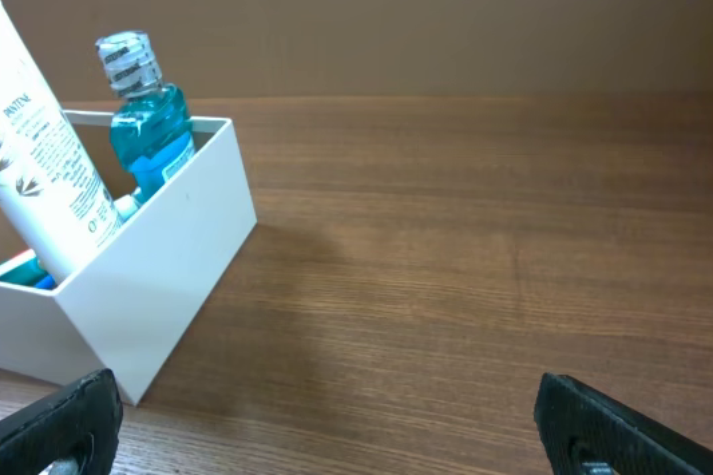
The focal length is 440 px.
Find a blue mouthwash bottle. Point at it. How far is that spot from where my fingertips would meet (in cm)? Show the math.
Where the fingertips would meet: pixel (338, 392), depth ≈ 9.5 cm
Blue mouthwash bottle: pixel (151, 127), depth ≈ 28.0 cm
Forward = object depth − fingertip depth = 28.0 − 9.5 = 18.5 cm
Right of the fingertips ≈ -12.1 cm
Down from the fingertips ≈ -10.3 cm
Straight-line distance = √(forward² + right² + down²) = √(18.5² + (-12.1)² + (-10.3)²) = 24.4 cm
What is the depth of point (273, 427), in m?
0.250
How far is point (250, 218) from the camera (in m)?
0.381
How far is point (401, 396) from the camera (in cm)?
25.9
